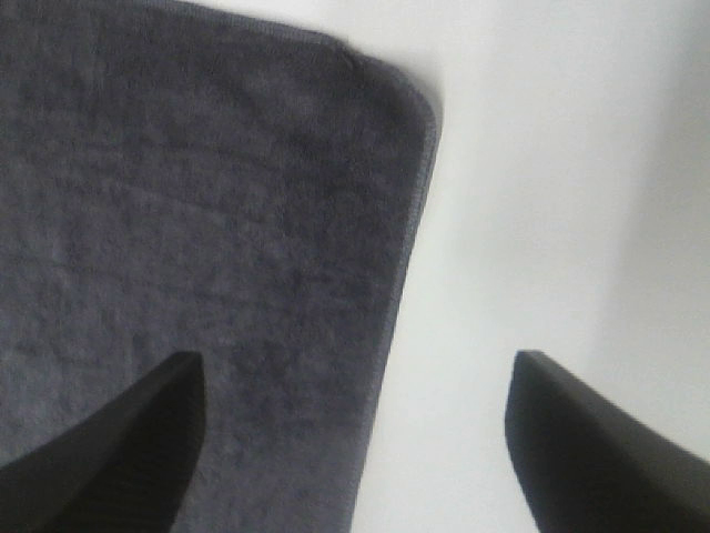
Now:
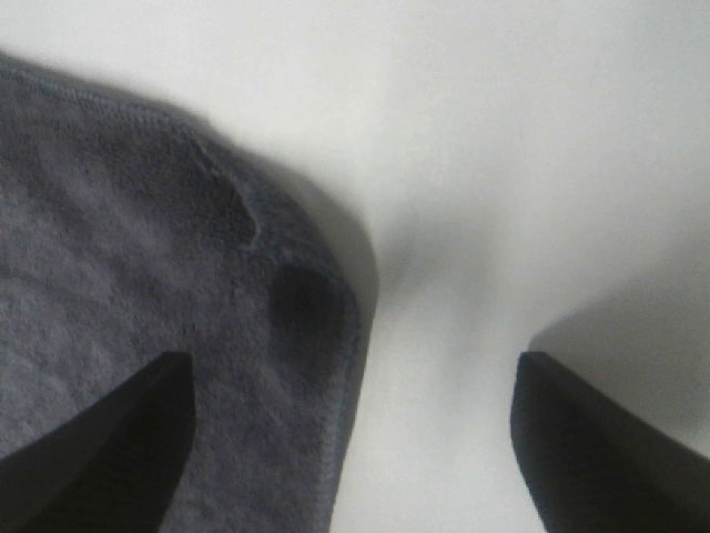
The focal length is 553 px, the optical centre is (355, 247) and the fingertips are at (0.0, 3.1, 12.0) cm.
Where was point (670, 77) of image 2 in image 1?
out of view
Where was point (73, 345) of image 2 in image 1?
[235, 189]
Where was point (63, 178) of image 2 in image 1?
[246, 76]
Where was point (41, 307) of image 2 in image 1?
[211, 165]
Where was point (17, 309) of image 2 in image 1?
[189, 170]
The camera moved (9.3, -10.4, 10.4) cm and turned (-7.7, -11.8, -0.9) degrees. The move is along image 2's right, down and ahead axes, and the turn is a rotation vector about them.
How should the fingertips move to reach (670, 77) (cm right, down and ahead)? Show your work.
Same point in image 1: out of view, so can't triangulate
Depth by eye: about 10.8 cm
Right of the camera = (x - centre x) * depth / focal length = (670 - 355) * 10.8 / 553 = 6.2 cm
Down from the camera = (y - centre y) * depth / focal length = (77 - 247) * 10.8 / 553 = -3.3 cm
Offset = (right, down, depth) - fingertips = (6.2, -3.3, 10.8) - (0.0, 3.1, 12.0) = (6.2, -6.4, -1.2) cm
Would closing now pinch that exact spot? no
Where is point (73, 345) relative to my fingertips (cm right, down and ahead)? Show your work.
Same point in image 1: (235, 189)
Lens distortion: small
With the camera's turn undone = (235, 189) rotated by (7.7, 11.8, 0.9) degrees = (351, 113)
Shift in x = 351 - 73 = 278 px
Pixels from centre = 351 - 355 = -4 px
Depth = (focal length * move right - pixels from centre * move ahead) / shift = (553 * 9.3 - (-4) * 10.4) / 278 = (5142.9 - (-41.6)) / 278 = 5184.5 / 278 = 18.6 cm
Right of the camera: about -9.3 cm
Down from the camera: about 3.3 cm
Offset = (right, down, depth) - fingertips = (-9.3, 3.3, 18.6) - (0.0, 3.1, 12.0) = (-9.3, 0.2, 6.6) cm
Would closing now pinch that exact spot? no
